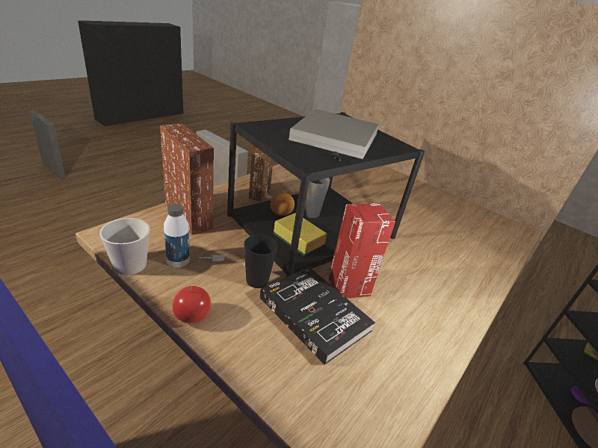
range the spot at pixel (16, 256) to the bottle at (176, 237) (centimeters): 162
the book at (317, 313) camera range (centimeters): 71
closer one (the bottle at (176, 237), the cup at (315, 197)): bottle
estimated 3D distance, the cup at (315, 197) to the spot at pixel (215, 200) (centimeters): 29
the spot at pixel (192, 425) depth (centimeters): 130
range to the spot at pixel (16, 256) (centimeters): 186
